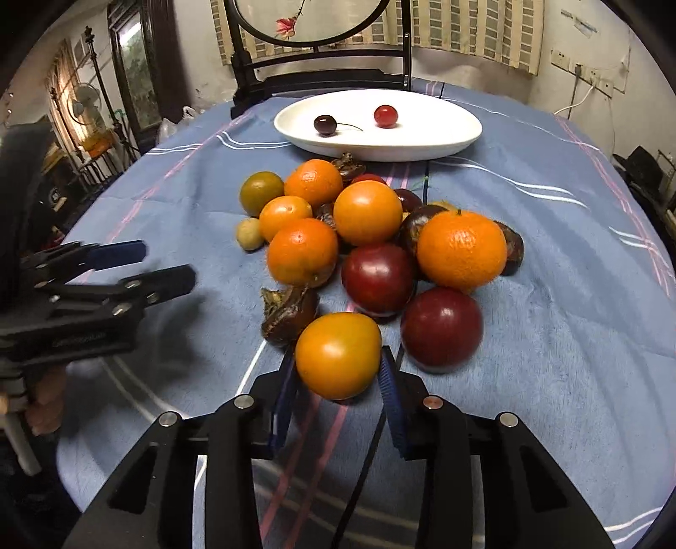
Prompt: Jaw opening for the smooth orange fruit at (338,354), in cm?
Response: Around 3.6 cm.

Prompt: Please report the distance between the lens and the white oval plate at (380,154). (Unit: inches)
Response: Around 8.0 in.

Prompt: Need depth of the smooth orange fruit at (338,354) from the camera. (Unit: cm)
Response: Around 9.8 cm.

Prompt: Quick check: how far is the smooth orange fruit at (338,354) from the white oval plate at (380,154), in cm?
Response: Around 17.9 cm.

